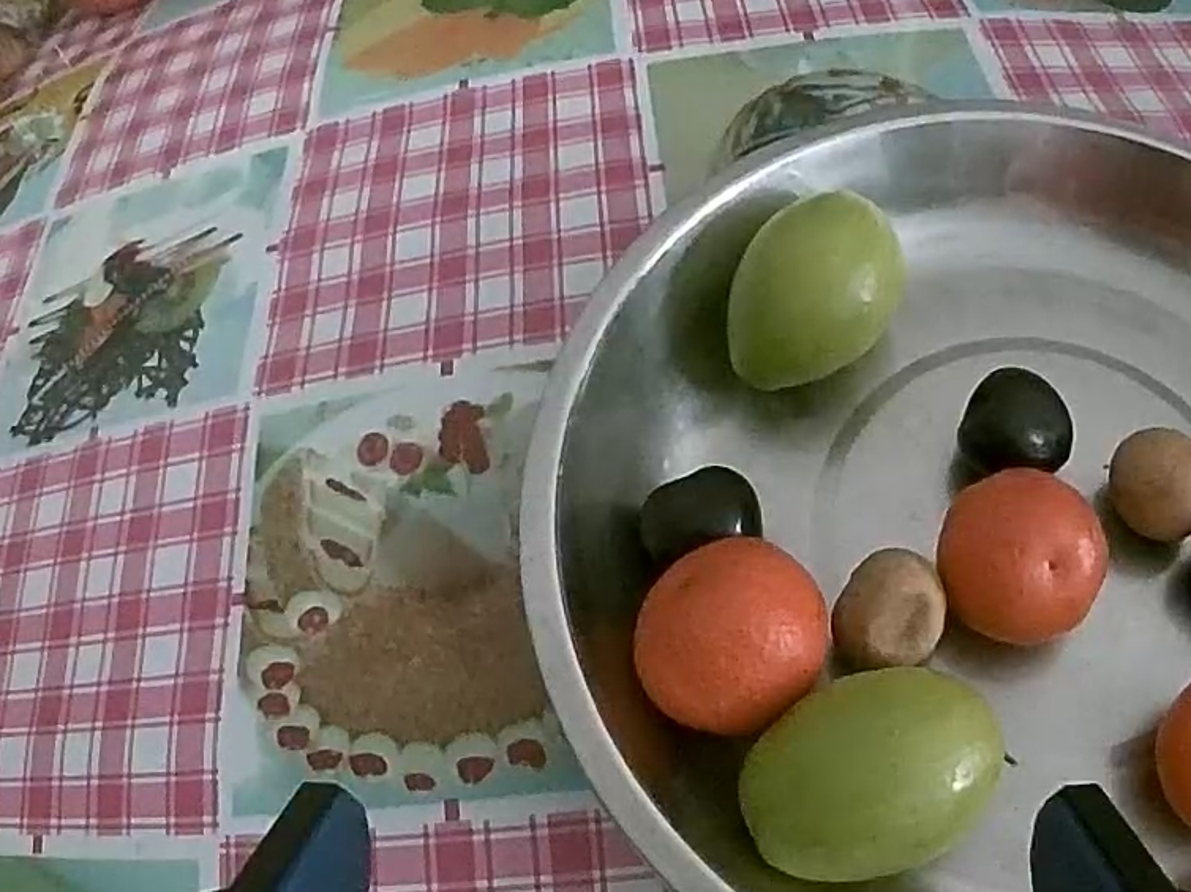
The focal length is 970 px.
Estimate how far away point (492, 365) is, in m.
0.26
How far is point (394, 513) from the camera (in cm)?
24.2
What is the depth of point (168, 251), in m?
0.30
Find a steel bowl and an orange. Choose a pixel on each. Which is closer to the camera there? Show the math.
Steel bowl: at (1089, 253), depth ≈ 25.0 cm
Orange: at (728, 624), depth ≈ 18.3 cm
Depths: 18.3 < 25.0
Closer: orange
